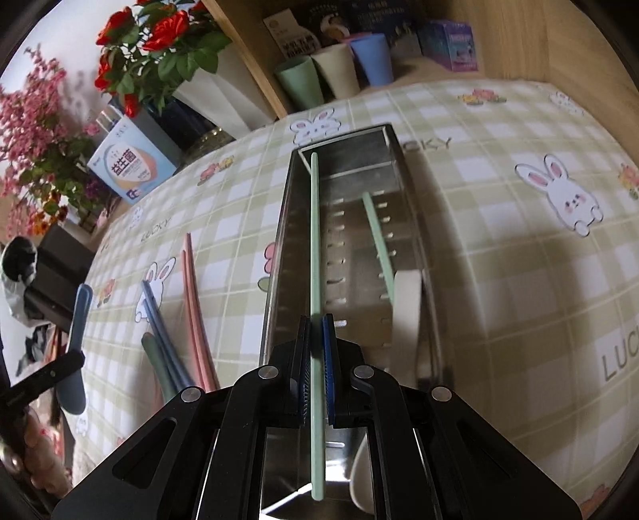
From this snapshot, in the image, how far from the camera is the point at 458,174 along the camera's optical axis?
18.1 cm

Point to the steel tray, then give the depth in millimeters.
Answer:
(279, 240), 163 millimeters

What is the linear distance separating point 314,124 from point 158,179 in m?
0.520

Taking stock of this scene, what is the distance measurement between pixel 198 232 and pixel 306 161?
0.545 ft

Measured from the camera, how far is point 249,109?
1.248 ft

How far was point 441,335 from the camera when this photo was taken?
0.095 m

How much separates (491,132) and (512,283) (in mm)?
183

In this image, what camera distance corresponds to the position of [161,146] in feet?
1.658

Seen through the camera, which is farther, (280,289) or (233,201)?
(233,201)

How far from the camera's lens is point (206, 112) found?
1.222 feet

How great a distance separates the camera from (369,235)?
0.185 metres

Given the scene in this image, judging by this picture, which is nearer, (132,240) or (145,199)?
(132,240)

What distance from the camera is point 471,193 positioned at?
6.56 inches

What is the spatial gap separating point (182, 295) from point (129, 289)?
168 mm

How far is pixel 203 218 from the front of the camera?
0.993 feet

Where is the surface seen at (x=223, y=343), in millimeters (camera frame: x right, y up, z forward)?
(-77, -64, 189)

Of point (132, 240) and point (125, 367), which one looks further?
point (132, 240)

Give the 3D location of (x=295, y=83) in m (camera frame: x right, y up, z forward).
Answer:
(-0.034, 0.312, 0.338)
